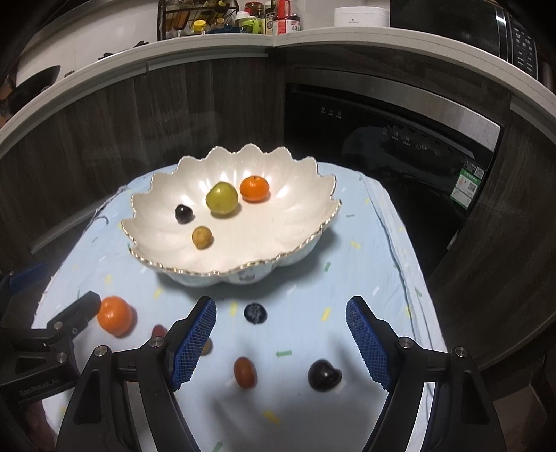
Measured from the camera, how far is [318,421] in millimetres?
130

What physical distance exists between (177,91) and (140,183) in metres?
0.269

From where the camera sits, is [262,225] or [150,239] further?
[262,225]

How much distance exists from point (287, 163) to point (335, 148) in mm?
247

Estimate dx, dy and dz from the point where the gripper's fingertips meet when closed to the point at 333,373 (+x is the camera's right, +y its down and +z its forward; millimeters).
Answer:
(42, 71, 16)

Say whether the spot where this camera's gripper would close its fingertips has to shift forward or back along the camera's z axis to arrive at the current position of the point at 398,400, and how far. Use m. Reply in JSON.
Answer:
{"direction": "back", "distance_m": 0.085}

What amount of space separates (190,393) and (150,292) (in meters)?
0.131

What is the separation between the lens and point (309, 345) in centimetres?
18.4

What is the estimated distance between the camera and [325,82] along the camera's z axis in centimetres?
42.2

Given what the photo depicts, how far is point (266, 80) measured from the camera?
53.4 cm

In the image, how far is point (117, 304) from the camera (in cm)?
17.2

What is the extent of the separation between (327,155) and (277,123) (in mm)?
234

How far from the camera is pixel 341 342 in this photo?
0.602 ft

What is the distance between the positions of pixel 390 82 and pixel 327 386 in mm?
486

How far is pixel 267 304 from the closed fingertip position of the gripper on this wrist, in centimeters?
9.5

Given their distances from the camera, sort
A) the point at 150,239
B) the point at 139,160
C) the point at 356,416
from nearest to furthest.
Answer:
the point at 356,416
the point at 150,239
the point at 139,160

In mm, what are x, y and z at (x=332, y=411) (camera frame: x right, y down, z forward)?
(45, 146, 135)

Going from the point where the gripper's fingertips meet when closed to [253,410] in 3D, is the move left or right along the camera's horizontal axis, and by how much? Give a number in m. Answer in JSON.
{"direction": "left", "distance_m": 0.024}

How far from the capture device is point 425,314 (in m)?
0.192

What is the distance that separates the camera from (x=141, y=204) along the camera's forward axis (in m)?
0.261

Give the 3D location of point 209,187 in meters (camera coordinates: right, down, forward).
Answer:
(-0.123, -0.092, 0.356)

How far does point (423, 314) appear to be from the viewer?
0.636 ft

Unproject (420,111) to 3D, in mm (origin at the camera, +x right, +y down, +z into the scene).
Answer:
(259, -236, 277)

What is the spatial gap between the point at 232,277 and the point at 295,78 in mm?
600

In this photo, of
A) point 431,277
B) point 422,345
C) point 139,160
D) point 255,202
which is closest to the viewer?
point 422,345

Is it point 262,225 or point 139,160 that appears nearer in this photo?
point 262,225

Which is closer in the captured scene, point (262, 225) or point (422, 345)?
point (422, 345)
